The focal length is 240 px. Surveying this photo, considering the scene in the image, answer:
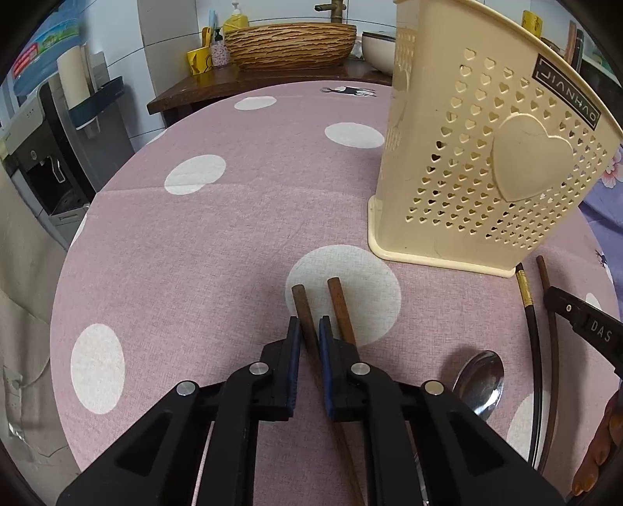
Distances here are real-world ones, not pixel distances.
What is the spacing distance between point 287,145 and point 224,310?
0.185m

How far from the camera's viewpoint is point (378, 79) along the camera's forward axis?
0.439 metres

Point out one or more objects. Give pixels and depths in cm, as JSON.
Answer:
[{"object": "steel spoon", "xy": [481, 380], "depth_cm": 8.8}, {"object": "brown wooden chopstick", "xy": [302, 308], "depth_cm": 13.5}]

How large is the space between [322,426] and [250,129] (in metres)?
0.309

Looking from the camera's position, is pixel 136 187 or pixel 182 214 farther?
pixel 136 187

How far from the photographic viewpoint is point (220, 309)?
0.136 m

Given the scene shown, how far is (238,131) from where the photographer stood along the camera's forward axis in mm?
261

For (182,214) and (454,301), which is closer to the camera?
(454,301)

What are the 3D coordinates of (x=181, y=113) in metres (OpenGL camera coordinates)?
(-0.365, 0.419, -0.504)

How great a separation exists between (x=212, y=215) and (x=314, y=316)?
116 mm

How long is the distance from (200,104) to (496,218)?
699 millimetres

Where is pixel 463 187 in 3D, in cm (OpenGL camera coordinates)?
(7.6, 3.7, -9.7)

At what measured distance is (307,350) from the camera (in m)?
0.123

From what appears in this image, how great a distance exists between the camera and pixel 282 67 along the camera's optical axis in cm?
45.7

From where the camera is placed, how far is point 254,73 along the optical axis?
1.564 ft

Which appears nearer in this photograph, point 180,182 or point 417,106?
point 417,106

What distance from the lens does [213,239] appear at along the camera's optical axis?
165mm

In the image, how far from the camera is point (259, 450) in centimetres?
9.2
